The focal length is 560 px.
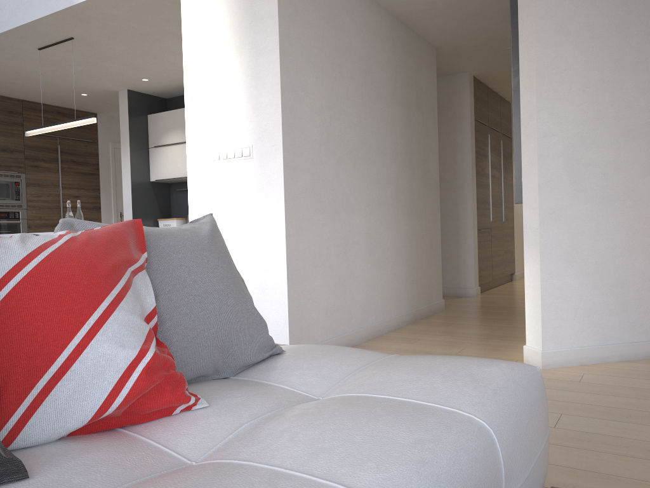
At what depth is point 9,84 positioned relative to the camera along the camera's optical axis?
6.14 metres

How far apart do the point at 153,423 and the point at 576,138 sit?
9.22 feet

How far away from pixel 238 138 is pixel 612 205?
7.14 ft

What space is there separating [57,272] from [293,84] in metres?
2.46

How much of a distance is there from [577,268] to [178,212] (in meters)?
5.06

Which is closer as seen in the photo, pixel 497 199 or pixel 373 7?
pixel 373 7

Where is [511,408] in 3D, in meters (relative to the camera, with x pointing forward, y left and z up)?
(1.24, -0.41, -0.36)

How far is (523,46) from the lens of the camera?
124 inches

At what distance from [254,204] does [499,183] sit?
481 cm

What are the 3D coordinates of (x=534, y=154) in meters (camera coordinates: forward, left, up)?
(3.08, -1.15, 0.49)

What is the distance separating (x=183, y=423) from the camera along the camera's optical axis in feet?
3.57

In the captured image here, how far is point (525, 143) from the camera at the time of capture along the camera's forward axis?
316cm

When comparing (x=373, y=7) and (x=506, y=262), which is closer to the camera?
(x=373, y=7)

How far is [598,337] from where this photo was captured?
10.4 feet

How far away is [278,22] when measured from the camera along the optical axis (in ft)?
10.4

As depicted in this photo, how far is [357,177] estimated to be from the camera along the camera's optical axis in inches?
156

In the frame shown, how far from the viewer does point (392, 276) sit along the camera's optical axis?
14.5 ft

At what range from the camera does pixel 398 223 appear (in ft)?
14.9

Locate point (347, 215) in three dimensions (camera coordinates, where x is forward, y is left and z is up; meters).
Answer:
(3.82, -0.15, 0.19)

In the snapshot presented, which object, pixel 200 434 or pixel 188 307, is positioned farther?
pixel 188 307

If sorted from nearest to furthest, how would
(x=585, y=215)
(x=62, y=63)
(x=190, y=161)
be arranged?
(x=585, y=215)
(x=190, y=161)
(x=62, y=63)

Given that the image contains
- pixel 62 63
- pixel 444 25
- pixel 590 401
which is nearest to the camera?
pixel 590 401

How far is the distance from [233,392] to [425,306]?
388 centimetres
